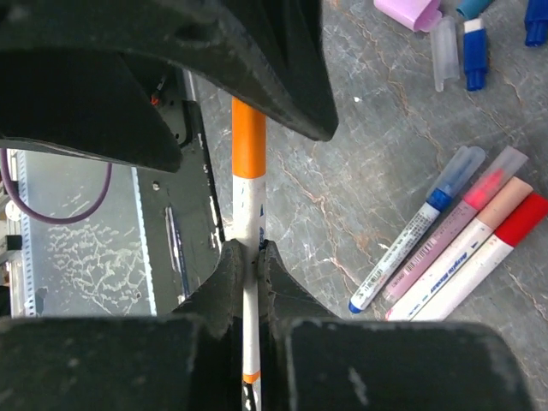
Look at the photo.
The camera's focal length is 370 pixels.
So how far is pixel (61, 231) from pixel (110, 82)? In inches, please. Reply in plain English. Best guess: 20.1 in.
Compute the norm of the vector from pixel (134, 252) to pixel (430, 172). In inches, please. Reply in plain English. The distance is about 13.6 in.
Find the depth of pixel (110, 82). In inches, please. Reply in plain English. Looks like 5.6 in.
How much distance separates the camera from pixel (61, 231)? In inches, please. Reply in plain English. Looks like 22.3 in.
Depth to pixel (402, 370), please. In inches, please. Reply in plain English. It's about 1.3 in away.
the depth at pixel (134, 252)? In inches, please. Reply in plain English. It's roughly 17.4 in from the lens.
How far does the camera sit from pixel (141, 239)? In inches, please. Reply in plain English. About 17.1 in.
How distant is pixel (402, 370) from pixel (141, 239)? In inches, please. Reply in plain English. Best guess: 17.2 in.
